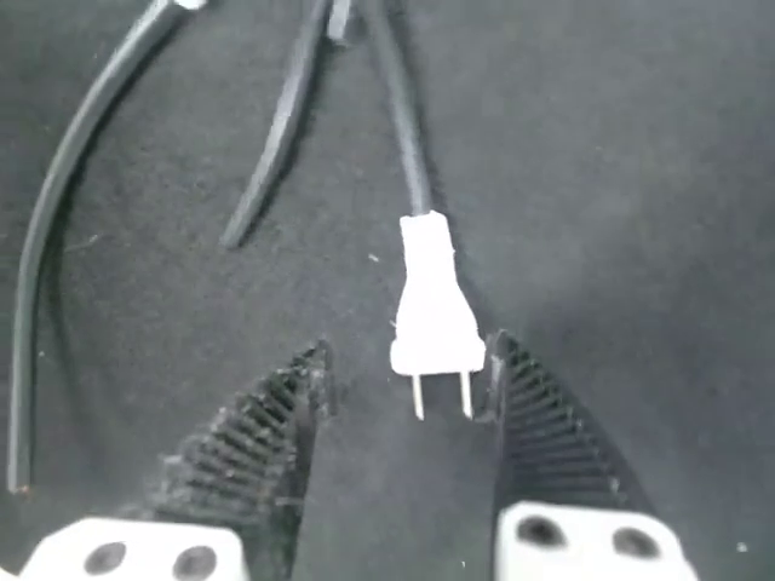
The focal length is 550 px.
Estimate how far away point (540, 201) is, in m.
0.13
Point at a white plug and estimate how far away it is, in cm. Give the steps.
Pixel: (437, 341)
Edges: (398, 313), (475, 319)
Size in pixels = √((475 - 398)² + (319 - 313)²) = 77 px
Actual size ≈ 2.0 cm
Depth = focal length · actual size / size in pixels = 550 · 2.0 / 77 = 14.3 cm
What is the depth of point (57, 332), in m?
0.15
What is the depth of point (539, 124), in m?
0.13
